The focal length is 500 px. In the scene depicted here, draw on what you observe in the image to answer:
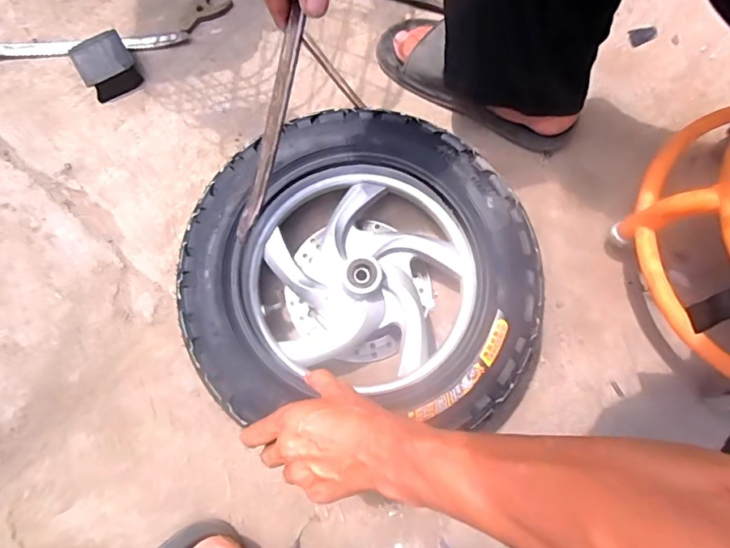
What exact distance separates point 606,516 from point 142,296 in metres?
0.529

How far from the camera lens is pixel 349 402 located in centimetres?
42.9

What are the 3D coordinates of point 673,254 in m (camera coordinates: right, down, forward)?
(0.395, -0.025, 0.661)

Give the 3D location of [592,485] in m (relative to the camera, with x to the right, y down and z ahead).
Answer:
(0.128, 0.120, 0.289)

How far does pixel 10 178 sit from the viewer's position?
61.9 cm

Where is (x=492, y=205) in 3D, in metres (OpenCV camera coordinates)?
(0.136, -0.074, 0.544)

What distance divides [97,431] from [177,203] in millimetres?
287

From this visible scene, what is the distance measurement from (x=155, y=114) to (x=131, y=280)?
22.5 cm

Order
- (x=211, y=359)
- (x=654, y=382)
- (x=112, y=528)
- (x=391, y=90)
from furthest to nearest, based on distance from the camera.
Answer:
1. (x=391, y=90)
2. (x=654, y=382)
3. (x=112, y=528)
4. (x=211, y=359)

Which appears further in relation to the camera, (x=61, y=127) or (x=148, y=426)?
(x=61, y=127)

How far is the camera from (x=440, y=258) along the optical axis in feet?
1.861

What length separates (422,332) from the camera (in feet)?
1.830

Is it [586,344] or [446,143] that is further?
[586,344]

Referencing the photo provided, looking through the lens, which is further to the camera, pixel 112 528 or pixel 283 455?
pixel 112 528

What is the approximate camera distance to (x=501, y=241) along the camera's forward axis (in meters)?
0.522

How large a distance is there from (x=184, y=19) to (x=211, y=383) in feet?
1.646

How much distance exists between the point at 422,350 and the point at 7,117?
0.603 m

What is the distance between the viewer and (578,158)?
0.682 meters

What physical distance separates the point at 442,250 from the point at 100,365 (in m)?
0.422

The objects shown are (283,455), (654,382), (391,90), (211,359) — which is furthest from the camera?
(391,90)

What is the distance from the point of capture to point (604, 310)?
0.647 meters

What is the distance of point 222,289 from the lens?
1.663 feet

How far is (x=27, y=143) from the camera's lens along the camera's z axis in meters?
0.621
